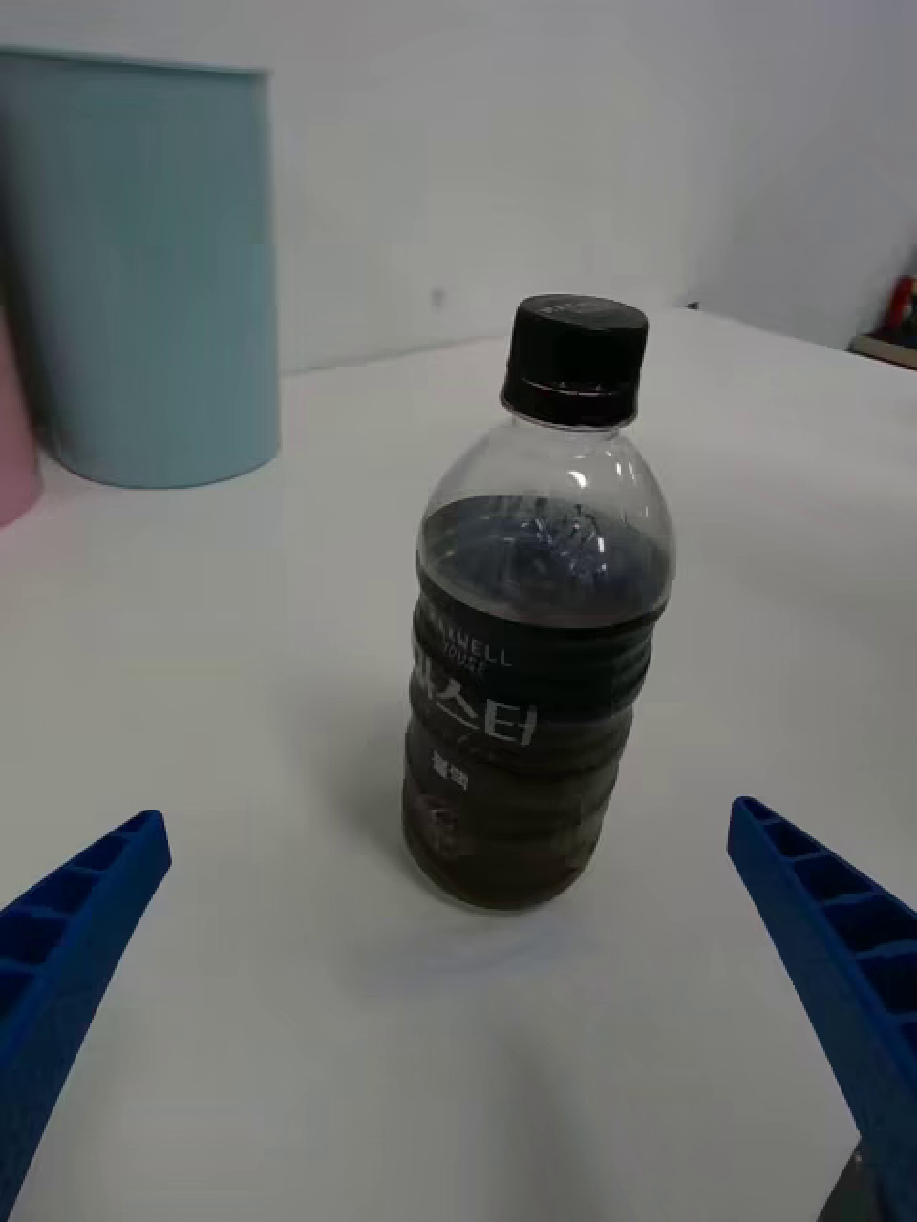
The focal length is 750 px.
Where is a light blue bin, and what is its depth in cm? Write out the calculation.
Pixel: (138, 268)
Endpoints: (140, 63), (140, 487)
Size in the image = 487 − 63 = 424 px
Physical size ≈ 21.8 cm
Distance from the camera = focal length × physical size / size in the image = 750 × 21.8 / 424 = 38.6 cm
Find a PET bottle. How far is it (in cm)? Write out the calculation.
Pixel: (533, 632)
Endpoints: (419, 596), (663, 611)
Size in the image = √((663 − 419)² + (611 − 596)²) = 244 px
Physical size ≈ 6.3 cm
Distance from the camera = focal length × physical size / size in the image = 750 × 6.3 / 244 = 19.4 cm
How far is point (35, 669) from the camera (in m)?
0.323
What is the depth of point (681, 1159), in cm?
19.4
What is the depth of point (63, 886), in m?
0.121
